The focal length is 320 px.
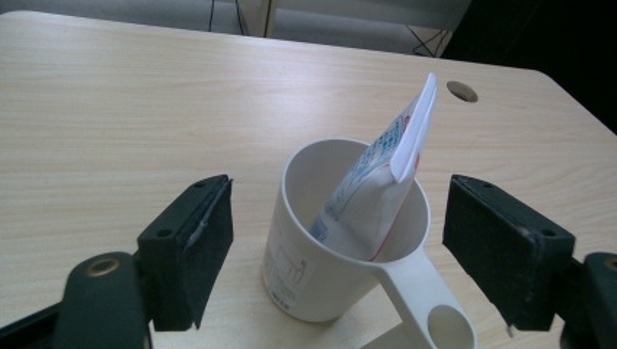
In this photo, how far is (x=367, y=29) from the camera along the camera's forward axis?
6.429 ft

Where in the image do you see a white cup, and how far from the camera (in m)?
[341,259], 0.129 m

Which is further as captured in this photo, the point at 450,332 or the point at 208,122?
the point at 208,122

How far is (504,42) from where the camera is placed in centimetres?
125.7

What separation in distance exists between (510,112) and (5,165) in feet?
1.840

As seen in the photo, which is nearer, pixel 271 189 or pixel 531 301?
pixel 531 301

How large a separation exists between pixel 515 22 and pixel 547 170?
3.707 ft

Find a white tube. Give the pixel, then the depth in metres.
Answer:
(381,170), 0.101 metres

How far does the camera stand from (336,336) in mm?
202

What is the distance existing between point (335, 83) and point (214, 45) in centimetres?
15.2

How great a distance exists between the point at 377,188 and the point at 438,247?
0.193 metres

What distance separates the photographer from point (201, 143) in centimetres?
27.6

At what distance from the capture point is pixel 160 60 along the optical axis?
334 mm

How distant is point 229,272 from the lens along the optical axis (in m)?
0.211

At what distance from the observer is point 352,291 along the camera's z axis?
0.512 feet

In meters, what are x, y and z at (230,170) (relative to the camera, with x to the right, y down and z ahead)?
(-0.065, -0.003, 0.264)

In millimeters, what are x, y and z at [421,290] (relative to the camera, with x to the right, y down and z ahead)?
(45, 47, 127)

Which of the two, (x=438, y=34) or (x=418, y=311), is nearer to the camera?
(x=418, y=311)

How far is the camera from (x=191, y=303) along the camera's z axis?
0.069 metres
